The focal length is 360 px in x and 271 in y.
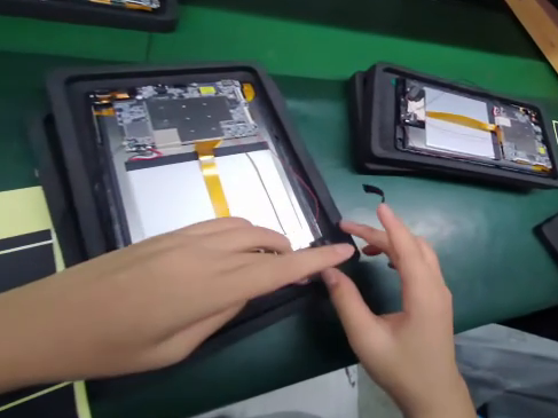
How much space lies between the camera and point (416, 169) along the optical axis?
0.331m

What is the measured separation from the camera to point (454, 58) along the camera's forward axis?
1.457 feet

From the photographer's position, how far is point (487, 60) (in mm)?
460

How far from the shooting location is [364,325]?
0.787ft

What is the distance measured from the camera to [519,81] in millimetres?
456

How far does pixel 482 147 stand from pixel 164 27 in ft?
1.218

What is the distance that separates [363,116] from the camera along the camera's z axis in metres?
0.337

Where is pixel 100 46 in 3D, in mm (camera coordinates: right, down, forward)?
(-161, -196, 334)

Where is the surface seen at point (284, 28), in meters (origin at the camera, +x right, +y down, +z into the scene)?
(0.001, -0.278, 0.381)

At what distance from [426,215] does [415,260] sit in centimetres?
15.1

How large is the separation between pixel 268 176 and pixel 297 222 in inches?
2.03

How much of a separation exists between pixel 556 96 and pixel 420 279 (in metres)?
0.527

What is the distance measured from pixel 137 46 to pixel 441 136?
1.062 ft

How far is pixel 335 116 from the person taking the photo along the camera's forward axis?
0.372 metres

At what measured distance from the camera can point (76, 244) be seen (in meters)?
0.264

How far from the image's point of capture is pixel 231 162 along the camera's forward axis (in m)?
0.285

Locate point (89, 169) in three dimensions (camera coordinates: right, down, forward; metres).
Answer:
(-0.120, -0.038, 0.271)
